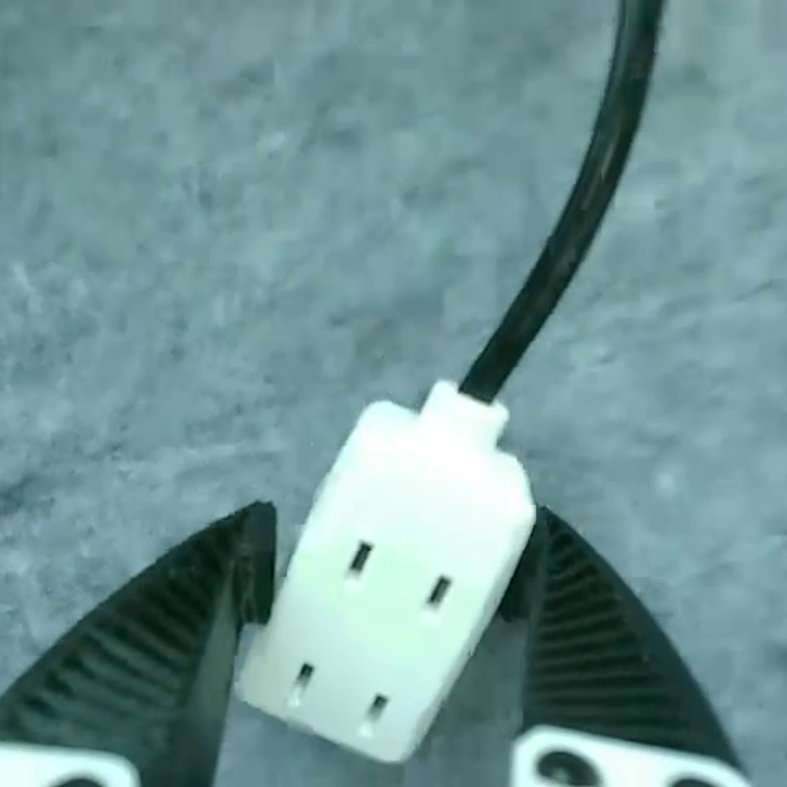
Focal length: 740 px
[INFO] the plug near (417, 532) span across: 3.0 centimeters.
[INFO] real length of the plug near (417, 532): 5.7 centimeters.
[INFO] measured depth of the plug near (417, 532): 10.6 centimeters.
